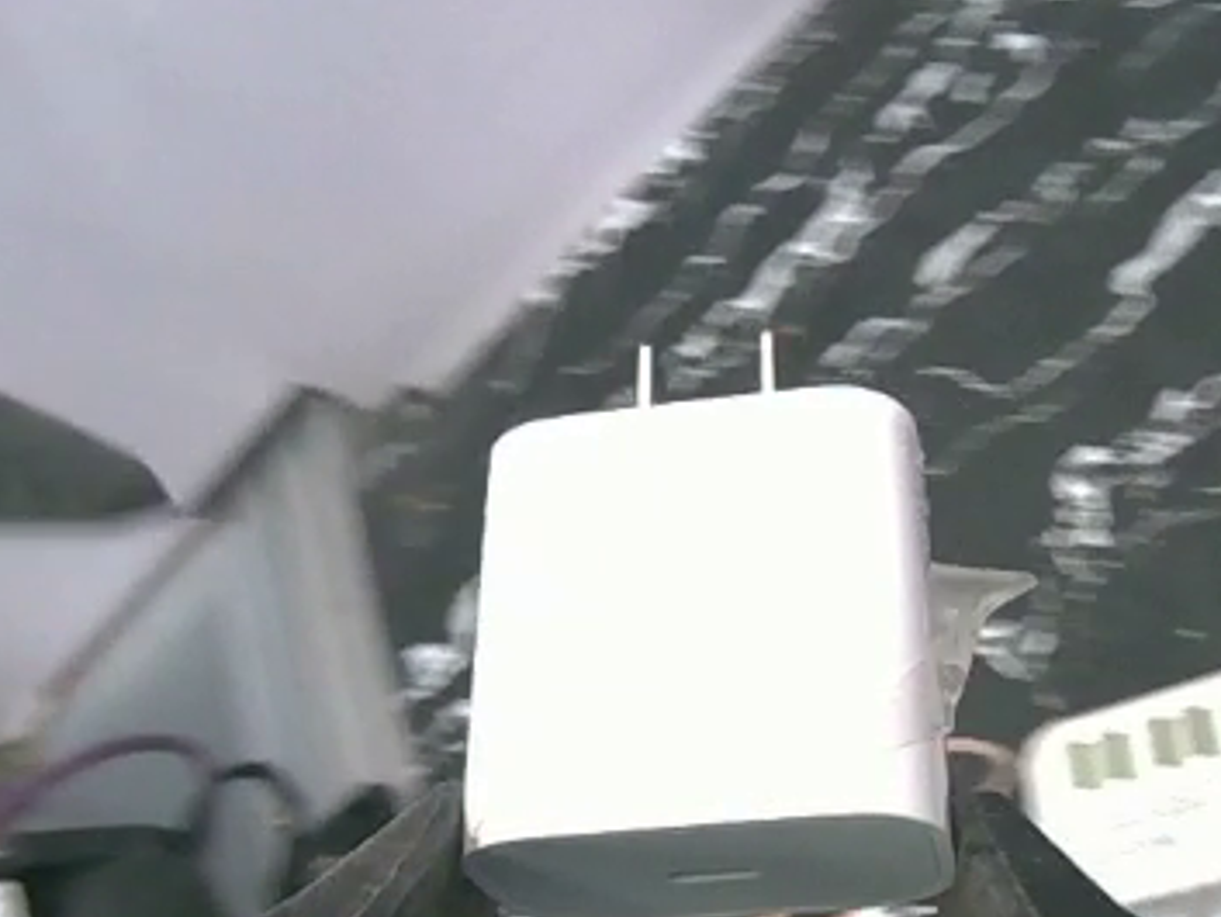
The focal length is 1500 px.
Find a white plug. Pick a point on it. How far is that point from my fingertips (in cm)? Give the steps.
Where the fingertips would meet: pixel (715, 823), depth ≈ 14.9 cm
White plug: pixel (703, 718), depth ≈ 12.8 cm
Forward = object depth - fingertip depth = 12.8 - 14.9 = -2.1 cm
Right of the fingertips ≈ 0.0 cm
Down from the fingertips ≈ -1.1 cm
Distance = sqrt(forward^2 + right^2 + down^2) = sqrt((-2.1)^2 + 0.0^2 + (-1.1)^2) = 2.4 cm
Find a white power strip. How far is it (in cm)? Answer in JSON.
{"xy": [1215, 794], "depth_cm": 34.9}
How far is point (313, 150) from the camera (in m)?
0.617
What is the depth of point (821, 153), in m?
0.543
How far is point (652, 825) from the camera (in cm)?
12.5
